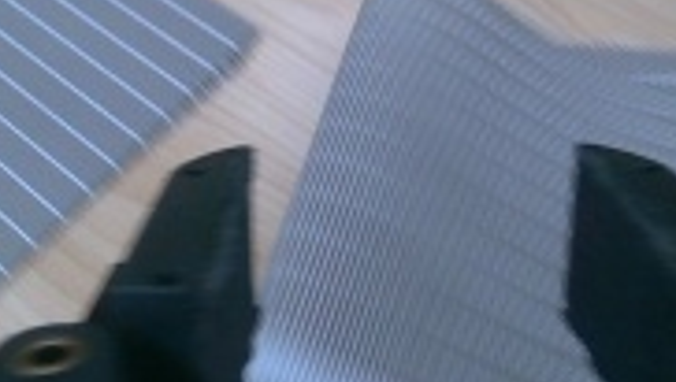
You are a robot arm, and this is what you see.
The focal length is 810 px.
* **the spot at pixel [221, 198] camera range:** 9 centimetres
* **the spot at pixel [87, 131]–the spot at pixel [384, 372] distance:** 14 centimetres
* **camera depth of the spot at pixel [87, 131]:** 29 centimetres
